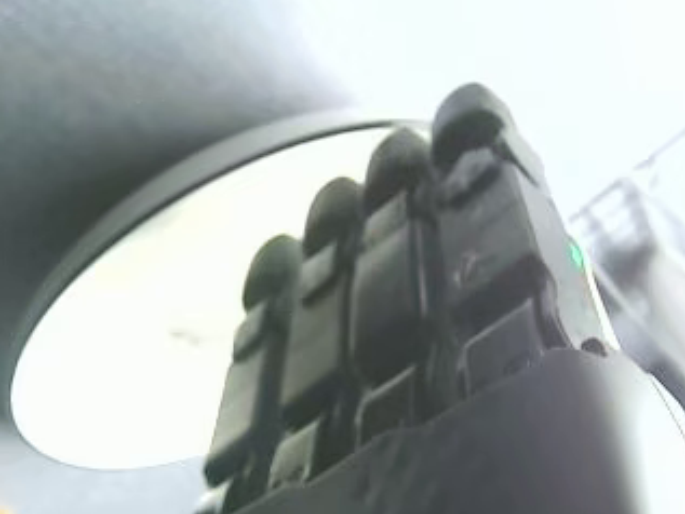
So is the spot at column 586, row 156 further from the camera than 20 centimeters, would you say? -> yes
